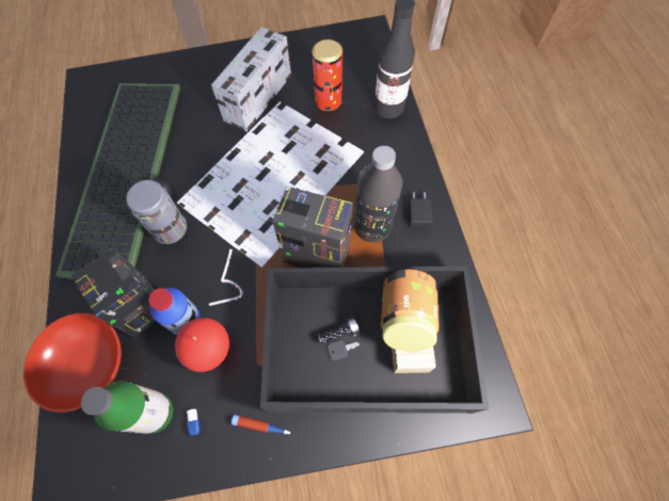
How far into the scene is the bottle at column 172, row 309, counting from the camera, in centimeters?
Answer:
64.0 centimetres.
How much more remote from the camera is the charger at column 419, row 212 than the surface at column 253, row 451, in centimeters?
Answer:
Depth difference is 12.8 centimetres.
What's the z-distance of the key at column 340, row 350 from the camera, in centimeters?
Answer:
70.2 centimetres or so.
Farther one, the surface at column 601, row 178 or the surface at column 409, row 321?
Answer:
I'd go with the surface at column 601, row 178.
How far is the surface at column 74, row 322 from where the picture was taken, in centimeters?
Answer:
Its depth is about 69.8 centimetres.
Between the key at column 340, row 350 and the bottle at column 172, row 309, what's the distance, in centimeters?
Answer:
Close to 26.1 centimetres.
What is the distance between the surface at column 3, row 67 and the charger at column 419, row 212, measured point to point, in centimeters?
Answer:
Best guess: 252.6 centimetres.
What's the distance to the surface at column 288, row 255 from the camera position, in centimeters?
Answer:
72.7 centimetres.
